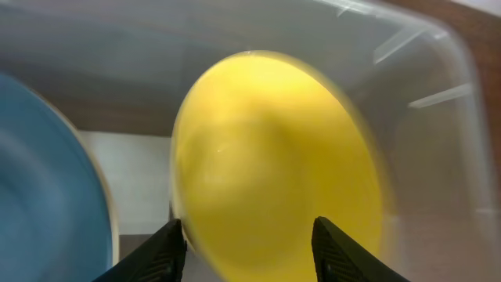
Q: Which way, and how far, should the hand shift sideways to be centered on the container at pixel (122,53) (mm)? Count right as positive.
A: -104
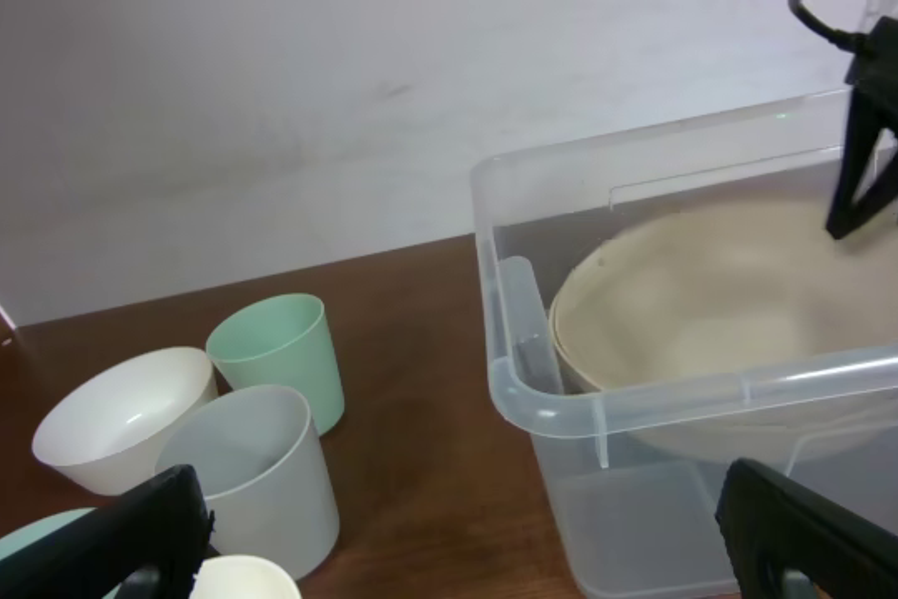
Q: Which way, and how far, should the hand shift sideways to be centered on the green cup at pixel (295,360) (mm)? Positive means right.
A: -106
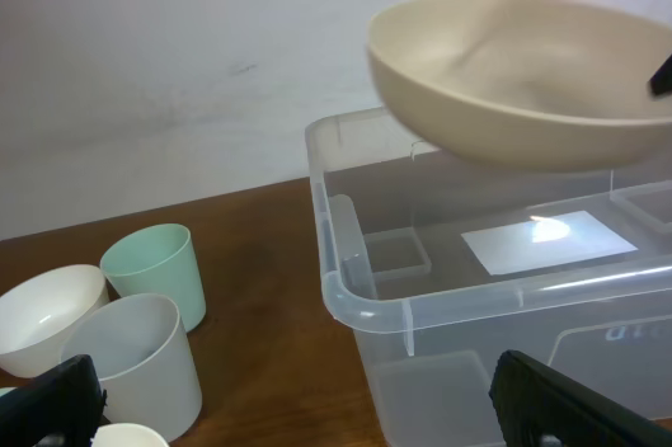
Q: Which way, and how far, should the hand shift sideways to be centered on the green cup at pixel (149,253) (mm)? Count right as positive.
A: -139
